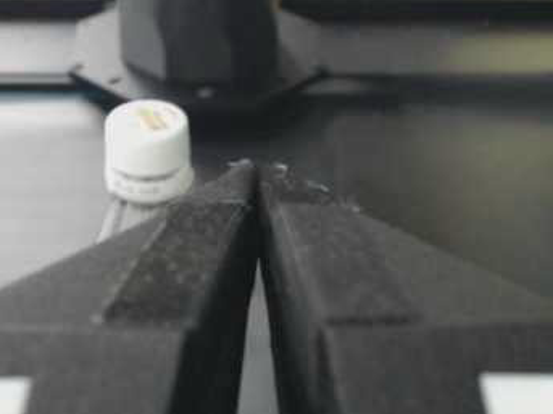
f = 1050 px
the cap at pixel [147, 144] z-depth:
37.8cm
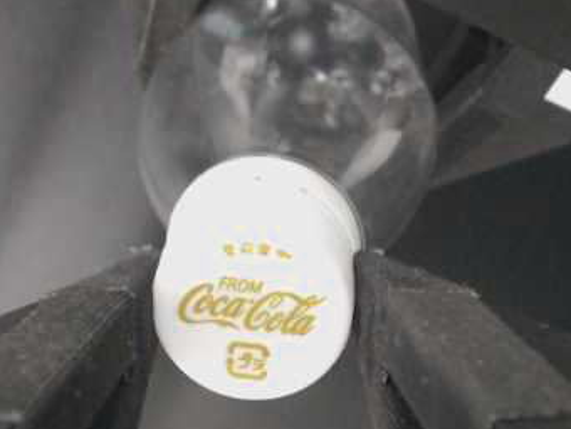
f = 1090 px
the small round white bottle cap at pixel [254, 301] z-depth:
15.6cm
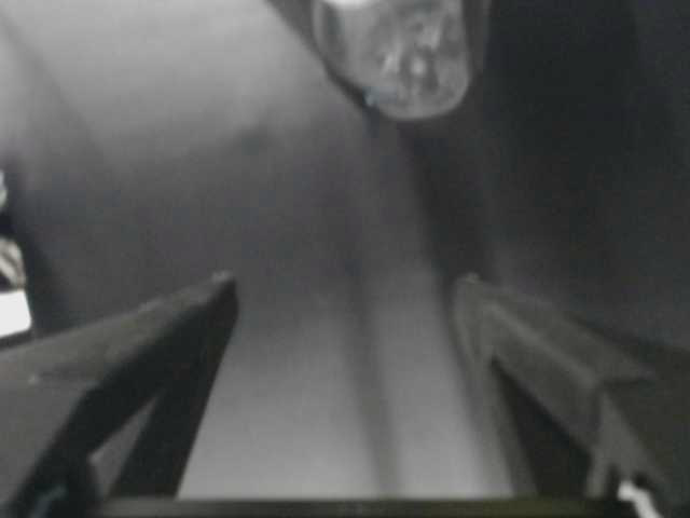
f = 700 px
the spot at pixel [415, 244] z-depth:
41.3cm
